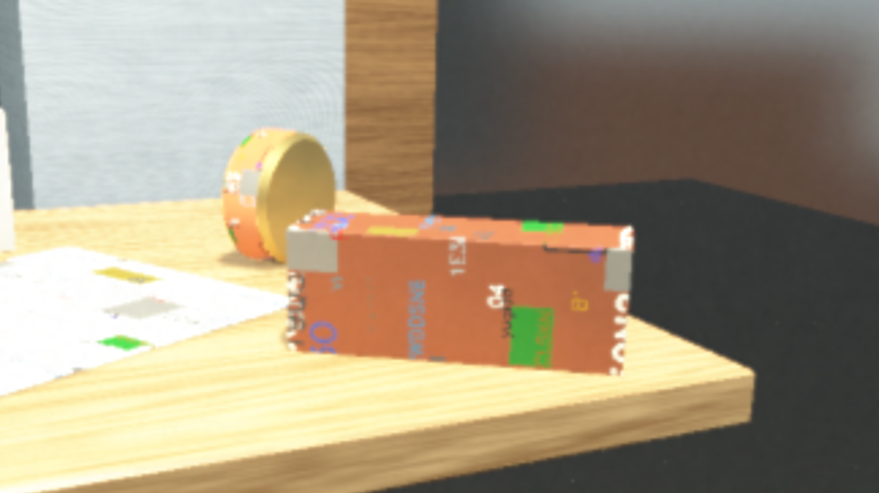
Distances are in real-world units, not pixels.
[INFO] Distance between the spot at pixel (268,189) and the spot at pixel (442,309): 0.197 m
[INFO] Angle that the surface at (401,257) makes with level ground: 90 deg
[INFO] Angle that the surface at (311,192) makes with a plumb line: 0 deg
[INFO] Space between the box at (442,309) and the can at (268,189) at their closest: 0.107 m
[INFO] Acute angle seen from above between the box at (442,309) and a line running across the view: 9 deg
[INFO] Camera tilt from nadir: 77 deg
